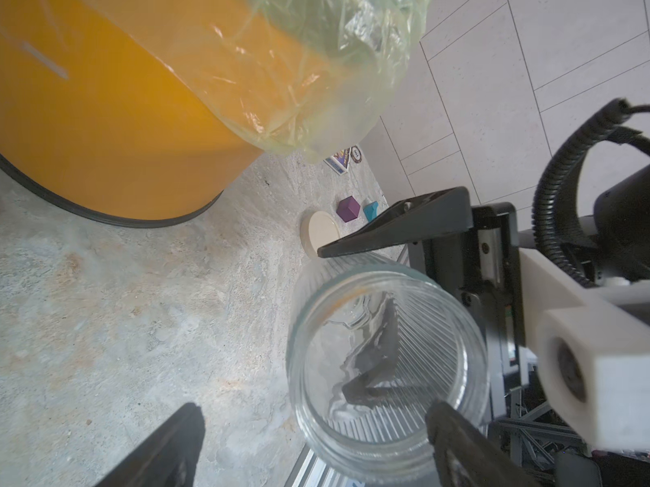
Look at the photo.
**Question:** the camera and the surface at (450, 425) more than 16cm apart?
**Answer:** no

**Question:** What depth would a depth sensor at the camera report for the purple cube near (347, 208)? Roughly is fine.
**Answer:** approximately 50cm

**Question:** Is it the surface at (3, 458) or the surface at (44, 44) that's farther from the camera?
**Answer:** the surface at (3, 458)

**Question:** Please compute the straight-line distance between the surface at (450, 425) and the surface at (246, 228). Roughly is fine.
**Answer:** approximately 31cm

**Question:** How much is the distance from the surface at (274, 262) to the purple cube near (347, 208)? Roughly is fine.
**Answer:** approximately 19cm

**Question:** Determine whether the surface at (150, 458) or the surface at (246, 228) is closer to the camera.
**Answer:** the surface at (150, 458)

**Question:** Give me the depth of the surface at (100, 379). Roughly is fine.
**Answer:** approximately 22cm

**Question:** How far away does the surface at (274, 262) sit from the point where this was shot? Roughly is fine.
**Answer:** approximately 37cm

